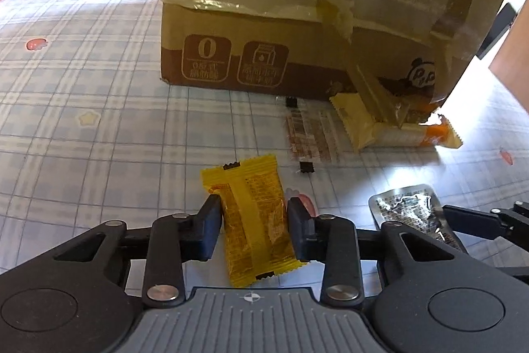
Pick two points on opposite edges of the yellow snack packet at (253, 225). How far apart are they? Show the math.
Actual span ~ 6.0 cm
Opposite edges: (236, 163), (267, 273)
Span in the image = sqrt((267 - 236)**2 + (273 - 163)**2) = 114 px
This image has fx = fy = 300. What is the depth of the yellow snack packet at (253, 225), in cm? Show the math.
Distance = focal length * actual span / span in the image = 300 * 6.0 / 114 = 15.8 cm
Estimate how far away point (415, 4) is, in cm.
19.6
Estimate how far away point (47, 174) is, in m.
0.168
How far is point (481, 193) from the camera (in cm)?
23.0
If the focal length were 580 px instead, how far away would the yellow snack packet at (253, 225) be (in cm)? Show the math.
Distance = focal length * actual span / span in the image = 580 * 6.0 / 114 = 30.5 cm
